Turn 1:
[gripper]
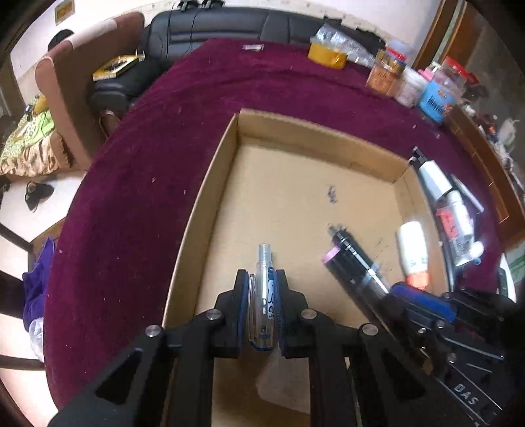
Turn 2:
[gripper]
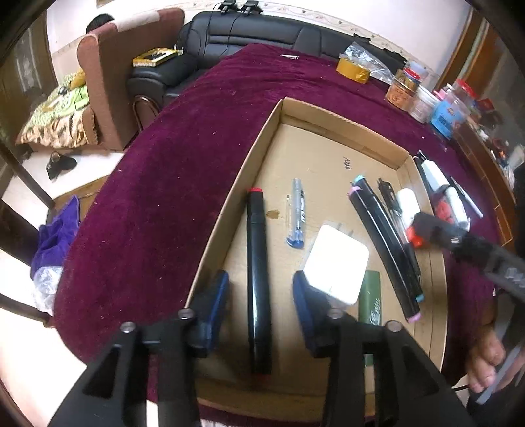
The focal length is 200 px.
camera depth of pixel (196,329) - 7 cm
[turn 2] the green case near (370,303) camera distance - 13 cm
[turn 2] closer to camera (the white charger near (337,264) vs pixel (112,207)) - the white charger near (337,264)
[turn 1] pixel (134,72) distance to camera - 76 cm
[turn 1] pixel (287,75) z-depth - 31 cm
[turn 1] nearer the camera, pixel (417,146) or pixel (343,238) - pixel (343,238)
